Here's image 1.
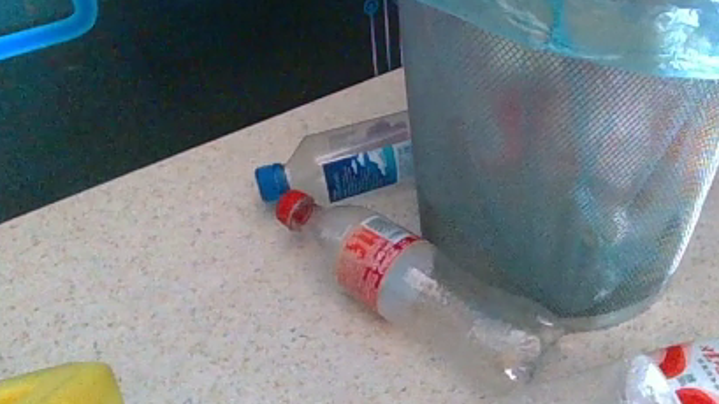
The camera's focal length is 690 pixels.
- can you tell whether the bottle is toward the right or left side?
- Right.
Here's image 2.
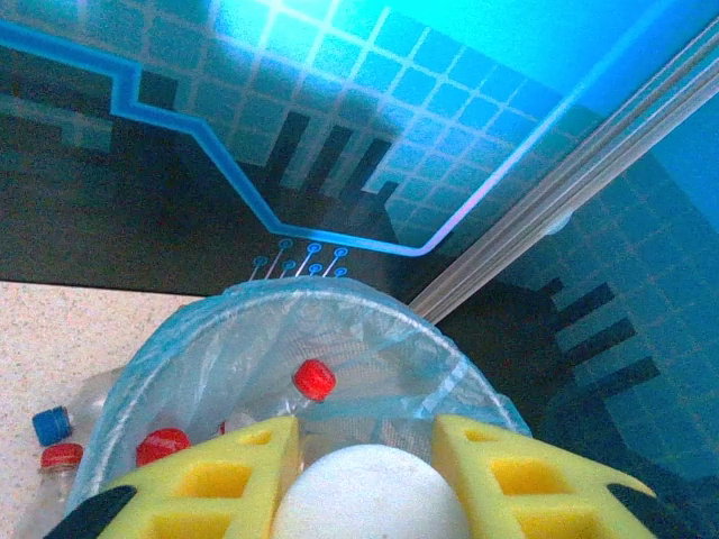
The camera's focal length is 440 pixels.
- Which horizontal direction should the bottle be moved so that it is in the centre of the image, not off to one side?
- Right.
